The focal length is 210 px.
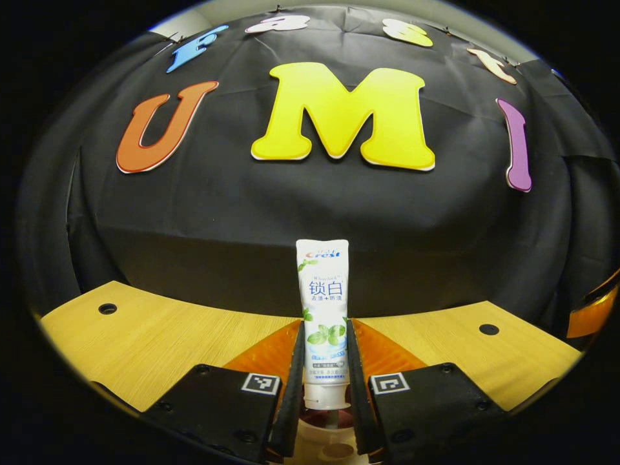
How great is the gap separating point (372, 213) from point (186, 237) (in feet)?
1.052

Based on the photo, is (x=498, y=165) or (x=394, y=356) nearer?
(x=394, y=356)

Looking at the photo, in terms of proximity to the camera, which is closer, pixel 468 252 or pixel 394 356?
pixel 394 356

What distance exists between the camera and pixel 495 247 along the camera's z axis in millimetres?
313

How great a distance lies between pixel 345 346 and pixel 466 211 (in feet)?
1.192

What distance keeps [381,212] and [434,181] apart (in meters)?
0.129

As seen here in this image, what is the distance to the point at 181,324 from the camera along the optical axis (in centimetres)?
26.6

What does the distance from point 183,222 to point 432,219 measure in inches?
17.41

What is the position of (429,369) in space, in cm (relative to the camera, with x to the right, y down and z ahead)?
(4.9, 6.7, 5.7)

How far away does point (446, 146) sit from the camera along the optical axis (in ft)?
0.988

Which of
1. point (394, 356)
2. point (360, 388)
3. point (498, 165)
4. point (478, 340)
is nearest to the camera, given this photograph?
point (360, 388)

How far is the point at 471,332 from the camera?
24.0 centimetres

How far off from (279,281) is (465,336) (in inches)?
13.88

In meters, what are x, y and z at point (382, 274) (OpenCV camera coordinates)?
(0.119, 0.079, 0.318)

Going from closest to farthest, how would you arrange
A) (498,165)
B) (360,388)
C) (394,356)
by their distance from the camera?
(360,388)
(394,356)
(498,165)

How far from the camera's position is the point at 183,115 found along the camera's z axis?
0.329 m

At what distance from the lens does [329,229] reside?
314 millimetres

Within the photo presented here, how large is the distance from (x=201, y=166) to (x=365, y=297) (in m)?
0.406

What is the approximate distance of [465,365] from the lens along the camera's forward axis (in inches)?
6.56

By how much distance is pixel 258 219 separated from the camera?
31.9 cm

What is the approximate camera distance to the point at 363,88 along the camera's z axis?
0.297 metres

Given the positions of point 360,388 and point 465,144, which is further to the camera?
point 465,144

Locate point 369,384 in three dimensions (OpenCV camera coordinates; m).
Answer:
(0.022, 0.071, 0.058)
